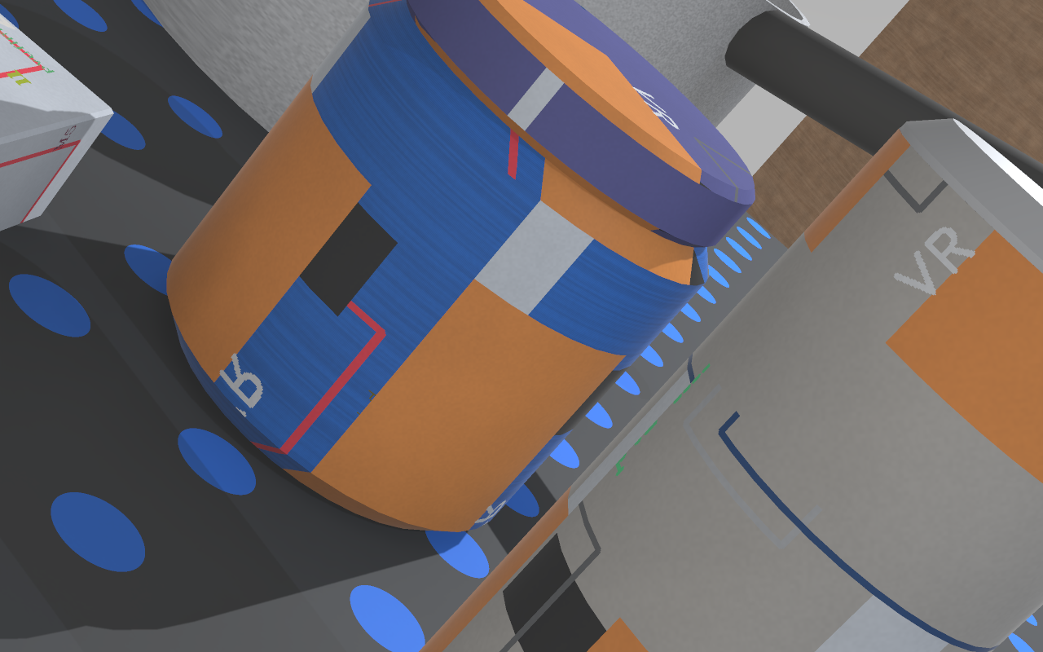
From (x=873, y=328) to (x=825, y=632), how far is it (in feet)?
0.116

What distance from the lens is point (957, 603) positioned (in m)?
0.181

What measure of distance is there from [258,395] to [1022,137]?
15.954 feet

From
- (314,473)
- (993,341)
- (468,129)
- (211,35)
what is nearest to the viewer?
(993,341)

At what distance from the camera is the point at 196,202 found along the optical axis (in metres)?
0.378

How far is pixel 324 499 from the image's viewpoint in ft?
1.010

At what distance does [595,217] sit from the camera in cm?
28.3

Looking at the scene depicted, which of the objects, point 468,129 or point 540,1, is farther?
point 540,1

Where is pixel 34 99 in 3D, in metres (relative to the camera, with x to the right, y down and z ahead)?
(-0.089, -0.041, 0.288)

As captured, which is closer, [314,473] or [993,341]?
[993,341]

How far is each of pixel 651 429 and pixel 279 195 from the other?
0.405 feet

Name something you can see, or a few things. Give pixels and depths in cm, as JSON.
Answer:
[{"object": "jar", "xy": [451, 253], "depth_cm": 28.3}]

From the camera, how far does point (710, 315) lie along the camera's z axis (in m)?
0.633

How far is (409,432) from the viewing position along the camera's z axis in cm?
29.7

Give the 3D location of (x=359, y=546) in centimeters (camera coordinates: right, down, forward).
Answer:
(-3.1, 4.2, 30.3)

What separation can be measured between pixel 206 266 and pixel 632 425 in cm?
13.0

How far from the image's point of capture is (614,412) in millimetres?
463

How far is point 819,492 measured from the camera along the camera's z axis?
0.179 metres
